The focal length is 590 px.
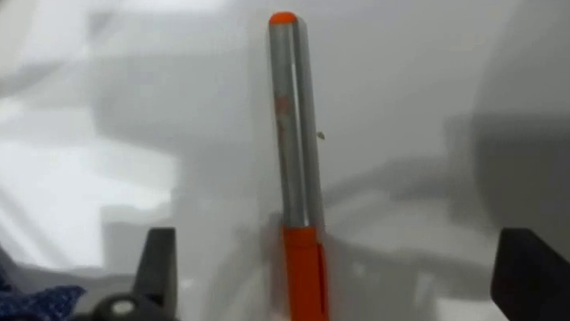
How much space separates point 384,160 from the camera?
0.236 meters

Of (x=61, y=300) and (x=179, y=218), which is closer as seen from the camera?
(x=61, y=300)

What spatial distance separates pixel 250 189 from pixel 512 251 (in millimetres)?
106

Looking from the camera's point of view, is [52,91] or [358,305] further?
[358,305]

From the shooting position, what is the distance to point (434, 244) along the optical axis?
0.822ft

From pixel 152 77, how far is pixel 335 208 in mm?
89

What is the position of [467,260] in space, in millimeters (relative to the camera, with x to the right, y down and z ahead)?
(75, 42, 255)

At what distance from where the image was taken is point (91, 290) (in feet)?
0.779

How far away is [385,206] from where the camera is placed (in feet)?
0.795

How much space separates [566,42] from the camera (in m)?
0.230

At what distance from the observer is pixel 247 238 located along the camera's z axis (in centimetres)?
24.0

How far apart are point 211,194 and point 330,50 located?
71mm

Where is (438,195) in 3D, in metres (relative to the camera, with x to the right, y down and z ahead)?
(0.060, 0.014, 0.244)

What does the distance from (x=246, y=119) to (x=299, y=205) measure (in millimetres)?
39

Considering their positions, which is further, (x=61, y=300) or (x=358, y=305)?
(x=358, y=305)

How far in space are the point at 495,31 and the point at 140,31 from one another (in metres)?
0.128

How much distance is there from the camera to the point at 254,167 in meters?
0.231

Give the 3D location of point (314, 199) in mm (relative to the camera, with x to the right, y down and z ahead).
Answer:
(11, 16, 235)

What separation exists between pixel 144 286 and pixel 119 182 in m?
0.110

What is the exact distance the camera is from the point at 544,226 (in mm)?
253

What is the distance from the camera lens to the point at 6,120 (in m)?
0.213
